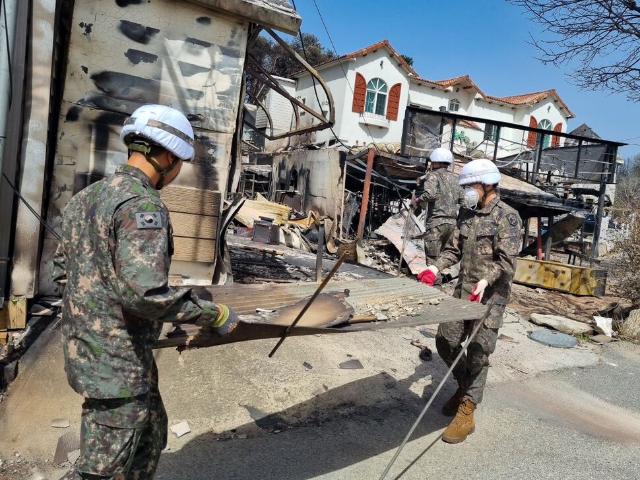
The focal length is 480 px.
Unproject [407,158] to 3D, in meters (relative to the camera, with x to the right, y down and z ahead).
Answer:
(2.41, -2.24, 13.27)

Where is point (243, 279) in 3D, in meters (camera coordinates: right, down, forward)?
(-1.06, 0.56, 6.73)

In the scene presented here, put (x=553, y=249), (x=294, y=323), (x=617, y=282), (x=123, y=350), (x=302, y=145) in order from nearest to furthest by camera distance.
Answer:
(x=123, y=350), (x=294, y=323), (x=617, y=282), (x=553, y=249), (x=302, y=145)

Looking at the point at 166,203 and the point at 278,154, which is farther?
the point at 278,154

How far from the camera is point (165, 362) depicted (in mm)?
4176

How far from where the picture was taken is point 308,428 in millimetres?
3670

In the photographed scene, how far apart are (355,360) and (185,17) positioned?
13.1 ft

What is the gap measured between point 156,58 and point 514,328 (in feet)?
19.6

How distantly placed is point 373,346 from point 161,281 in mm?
3975

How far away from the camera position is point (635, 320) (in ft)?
23.7

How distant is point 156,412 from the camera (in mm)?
2240

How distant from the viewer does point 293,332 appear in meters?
2.50

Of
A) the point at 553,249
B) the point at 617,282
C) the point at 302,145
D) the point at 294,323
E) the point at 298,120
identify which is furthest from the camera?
the point at 302,145

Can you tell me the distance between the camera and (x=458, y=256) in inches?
166

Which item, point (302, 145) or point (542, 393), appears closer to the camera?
point (542, 393)

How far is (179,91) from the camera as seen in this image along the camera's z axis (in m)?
5.12

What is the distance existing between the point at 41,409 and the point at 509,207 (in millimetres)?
3843

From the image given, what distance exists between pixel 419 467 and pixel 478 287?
1316 millimetres

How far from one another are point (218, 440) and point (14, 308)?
8.13 feet

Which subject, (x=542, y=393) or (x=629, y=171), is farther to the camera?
(x=629, y=171)

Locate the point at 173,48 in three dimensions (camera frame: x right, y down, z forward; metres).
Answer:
(-1.53, -2.01, 5.05)

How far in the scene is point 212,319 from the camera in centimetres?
201

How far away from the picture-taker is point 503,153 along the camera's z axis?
2950 centimetres
